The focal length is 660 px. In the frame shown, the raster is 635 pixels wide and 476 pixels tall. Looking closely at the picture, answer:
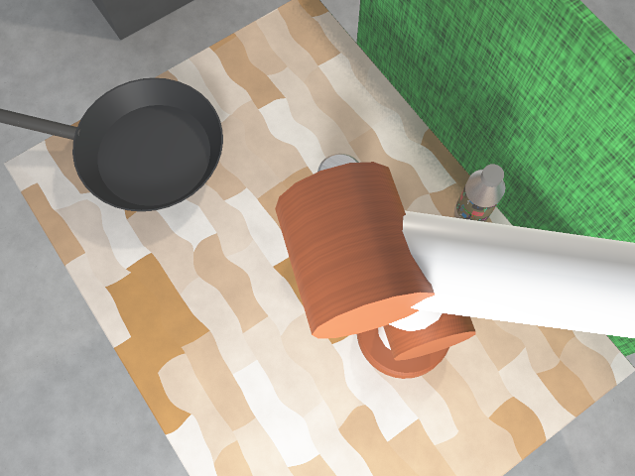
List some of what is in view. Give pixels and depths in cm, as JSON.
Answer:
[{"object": "bottle", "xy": [481, 194], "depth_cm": 95.5}]

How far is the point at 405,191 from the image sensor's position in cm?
107.6

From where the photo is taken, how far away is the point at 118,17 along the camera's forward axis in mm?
2055

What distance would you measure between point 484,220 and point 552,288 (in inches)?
20.46

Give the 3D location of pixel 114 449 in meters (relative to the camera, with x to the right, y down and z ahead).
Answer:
(-0.525, 0.548, 1.715)

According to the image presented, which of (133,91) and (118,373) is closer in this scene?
(133,91)

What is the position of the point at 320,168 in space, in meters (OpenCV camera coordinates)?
(0.005, -0.101, 0.956)

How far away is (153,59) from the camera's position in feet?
6.96

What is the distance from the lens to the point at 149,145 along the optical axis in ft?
3.61

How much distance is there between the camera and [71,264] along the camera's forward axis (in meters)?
1.03

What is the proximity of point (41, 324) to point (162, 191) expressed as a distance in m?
0.96

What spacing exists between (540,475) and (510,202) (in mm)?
802

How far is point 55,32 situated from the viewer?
84.94 inches

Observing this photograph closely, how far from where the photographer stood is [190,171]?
1.08 meters

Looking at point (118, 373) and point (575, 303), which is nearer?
point (575, 303)

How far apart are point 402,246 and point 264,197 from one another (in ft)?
1.92

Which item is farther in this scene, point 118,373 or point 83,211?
point 118,373

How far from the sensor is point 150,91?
3.644ft
